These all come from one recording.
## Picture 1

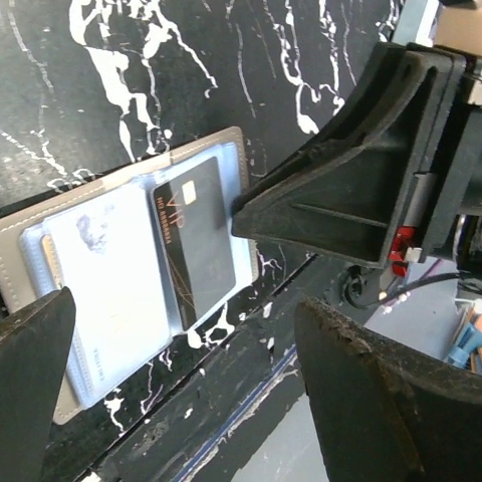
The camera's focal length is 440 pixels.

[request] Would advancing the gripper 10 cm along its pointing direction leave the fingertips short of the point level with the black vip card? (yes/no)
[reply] no
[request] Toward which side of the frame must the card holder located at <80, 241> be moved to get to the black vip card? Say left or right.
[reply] right
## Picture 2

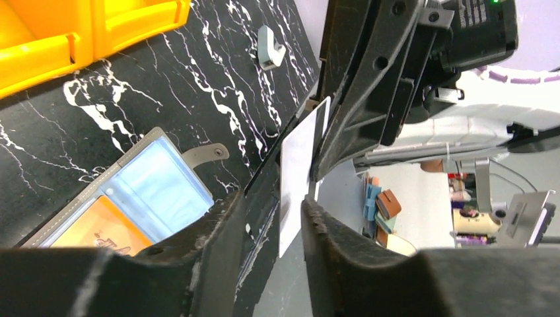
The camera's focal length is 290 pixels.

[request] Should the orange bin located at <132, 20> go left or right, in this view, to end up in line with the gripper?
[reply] right
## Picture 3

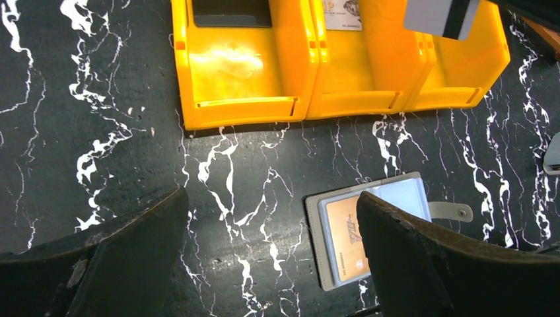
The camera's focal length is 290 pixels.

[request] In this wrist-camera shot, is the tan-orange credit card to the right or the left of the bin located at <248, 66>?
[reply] right
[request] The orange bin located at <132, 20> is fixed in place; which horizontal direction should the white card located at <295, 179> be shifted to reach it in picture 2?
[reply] left
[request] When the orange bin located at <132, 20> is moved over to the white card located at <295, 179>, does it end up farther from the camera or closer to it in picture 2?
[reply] closer
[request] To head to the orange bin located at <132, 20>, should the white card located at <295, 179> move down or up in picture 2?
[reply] up
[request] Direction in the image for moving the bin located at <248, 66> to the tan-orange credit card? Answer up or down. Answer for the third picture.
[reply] down
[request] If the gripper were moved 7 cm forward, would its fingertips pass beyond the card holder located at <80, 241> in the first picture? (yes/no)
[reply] yes
